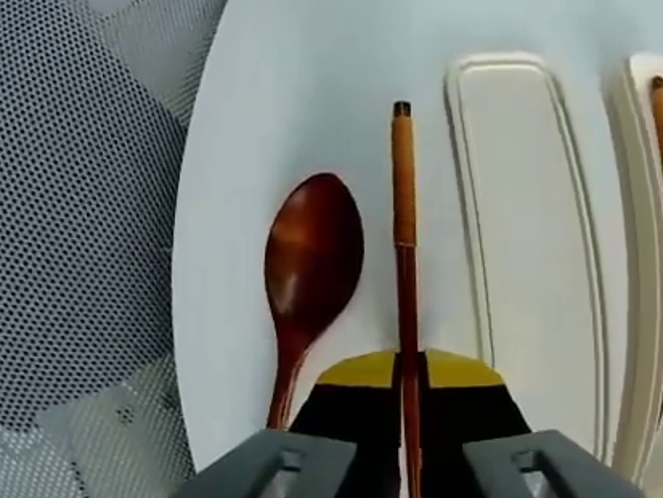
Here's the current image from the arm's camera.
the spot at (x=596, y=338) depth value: 10.7 centimetres
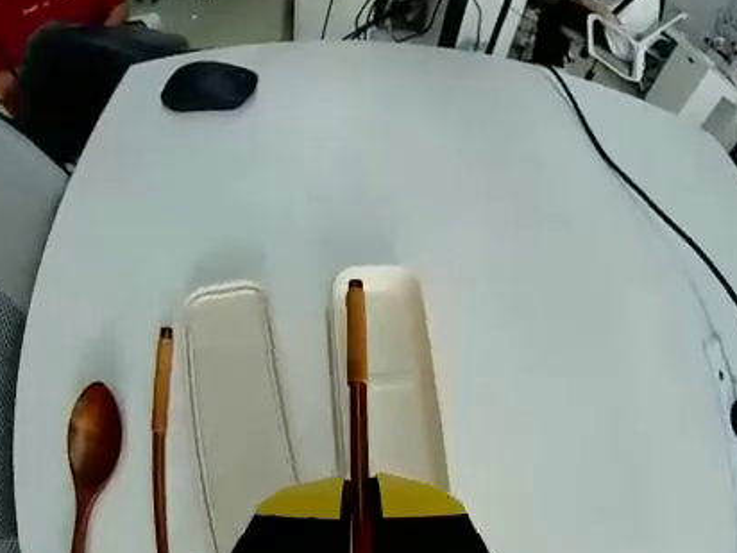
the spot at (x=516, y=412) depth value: 20.7 centimetres
